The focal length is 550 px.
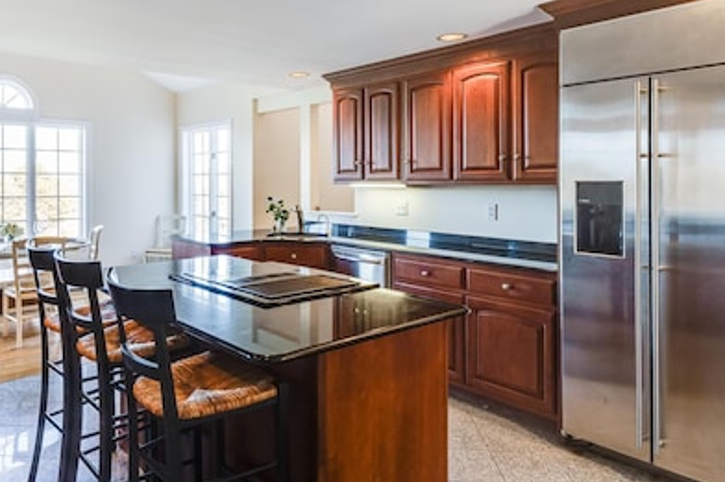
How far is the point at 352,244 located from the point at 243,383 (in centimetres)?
263

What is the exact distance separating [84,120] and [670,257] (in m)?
5.79

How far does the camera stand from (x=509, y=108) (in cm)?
349

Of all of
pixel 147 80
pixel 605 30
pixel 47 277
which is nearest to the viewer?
pixel 605 30

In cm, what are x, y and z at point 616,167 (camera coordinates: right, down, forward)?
(116, -36, 275)

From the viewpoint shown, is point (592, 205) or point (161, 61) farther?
point (161, 61)

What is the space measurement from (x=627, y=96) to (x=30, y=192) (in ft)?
18.8

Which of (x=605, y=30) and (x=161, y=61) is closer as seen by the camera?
(x=605, y=30)

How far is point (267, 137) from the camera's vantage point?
604cm

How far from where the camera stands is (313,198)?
5.51 meters

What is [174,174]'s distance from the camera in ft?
22.5

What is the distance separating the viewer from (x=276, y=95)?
5.63 meters

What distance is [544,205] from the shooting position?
12.4ft

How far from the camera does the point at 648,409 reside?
9.13 feet

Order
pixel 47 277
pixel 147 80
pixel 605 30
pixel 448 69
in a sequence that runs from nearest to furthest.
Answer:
pixel 605 30 → pixel 448 69 → pixel 47 277 → pixel 147 80

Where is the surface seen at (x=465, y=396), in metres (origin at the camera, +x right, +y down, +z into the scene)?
(0.62, 0.96, 3.72)

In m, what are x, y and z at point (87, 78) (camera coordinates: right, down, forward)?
(-3.20, -1.89, 5.89)

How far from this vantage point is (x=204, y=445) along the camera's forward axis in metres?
2.04

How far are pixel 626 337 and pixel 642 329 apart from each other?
9 centimetres

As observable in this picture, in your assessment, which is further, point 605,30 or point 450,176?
point 450,176

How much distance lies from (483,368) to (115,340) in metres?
2.16

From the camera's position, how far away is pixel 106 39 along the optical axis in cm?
326

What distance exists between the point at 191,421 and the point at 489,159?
2.64m
